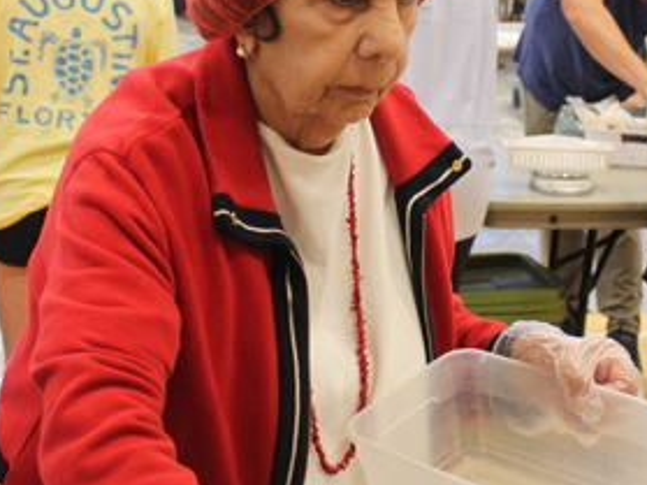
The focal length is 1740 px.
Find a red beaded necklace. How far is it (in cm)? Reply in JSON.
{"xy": [358, 339], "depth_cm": 152.9}
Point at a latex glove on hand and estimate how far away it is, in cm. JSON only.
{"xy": [573, 365], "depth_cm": 147.0}
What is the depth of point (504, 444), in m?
1.511
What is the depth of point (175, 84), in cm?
144.0
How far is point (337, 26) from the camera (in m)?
1.420
